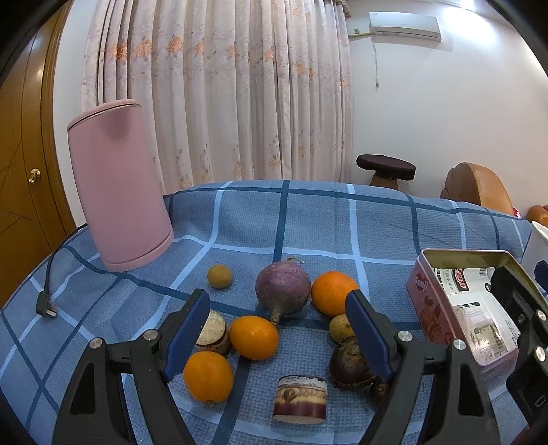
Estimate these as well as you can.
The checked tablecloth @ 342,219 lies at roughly 29.6cm from the camera.
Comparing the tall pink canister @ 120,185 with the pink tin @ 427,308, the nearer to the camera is the pink tin.
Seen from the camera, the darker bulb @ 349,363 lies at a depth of 12.1cm.
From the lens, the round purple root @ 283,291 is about 16.9cm away.
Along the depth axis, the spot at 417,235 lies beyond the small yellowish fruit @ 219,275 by 5.6cm.
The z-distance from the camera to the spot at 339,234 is 28.7cm.
